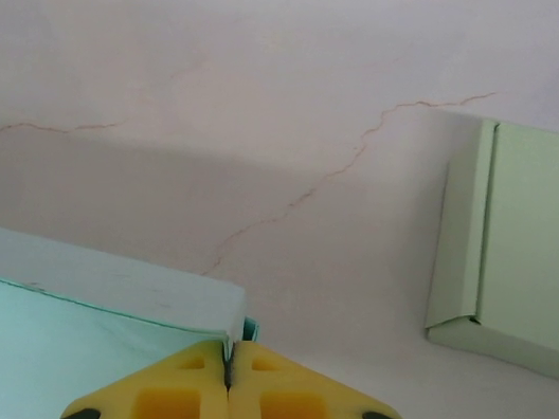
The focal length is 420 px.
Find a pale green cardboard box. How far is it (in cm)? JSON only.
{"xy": [498, 286], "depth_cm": 17.0}
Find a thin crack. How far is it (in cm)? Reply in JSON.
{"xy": [224, 247], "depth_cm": 22.4}
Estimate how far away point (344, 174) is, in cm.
23.8
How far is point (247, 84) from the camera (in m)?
0.264
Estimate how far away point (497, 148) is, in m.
0.194
